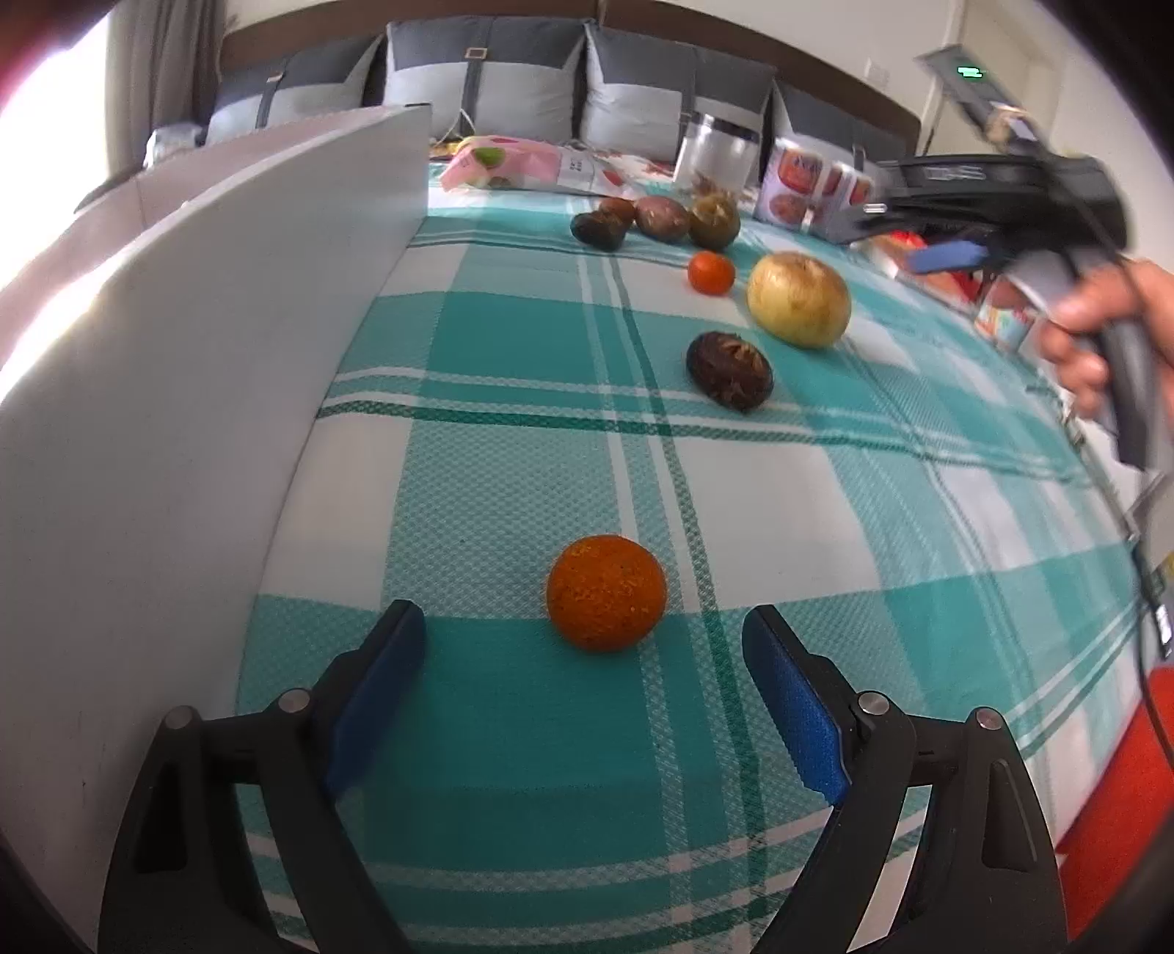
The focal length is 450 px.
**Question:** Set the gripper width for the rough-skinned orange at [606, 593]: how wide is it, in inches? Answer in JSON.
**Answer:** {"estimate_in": 1.2}

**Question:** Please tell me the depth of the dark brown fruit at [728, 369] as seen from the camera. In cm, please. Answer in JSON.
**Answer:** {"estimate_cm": 18.9}

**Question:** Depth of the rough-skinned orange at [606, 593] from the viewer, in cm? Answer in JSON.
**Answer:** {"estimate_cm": 10.8}

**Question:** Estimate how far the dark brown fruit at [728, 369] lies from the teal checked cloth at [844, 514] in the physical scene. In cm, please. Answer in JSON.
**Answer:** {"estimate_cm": 8.1}

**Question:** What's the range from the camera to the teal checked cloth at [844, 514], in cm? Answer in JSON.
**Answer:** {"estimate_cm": 16.7}

